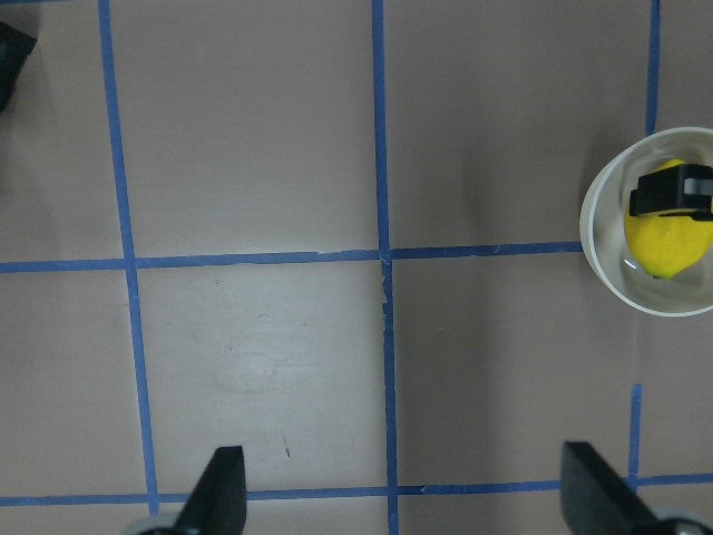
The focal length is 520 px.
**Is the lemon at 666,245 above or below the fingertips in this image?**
above

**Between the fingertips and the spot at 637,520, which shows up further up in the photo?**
the fingertips

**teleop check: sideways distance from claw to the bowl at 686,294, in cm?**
right: 27

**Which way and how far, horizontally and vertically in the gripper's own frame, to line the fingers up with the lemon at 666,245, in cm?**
right: 24; up: 5

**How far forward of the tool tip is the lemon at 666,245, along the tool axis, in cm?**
27

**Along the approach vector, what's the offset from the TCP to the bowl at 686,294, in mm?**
286

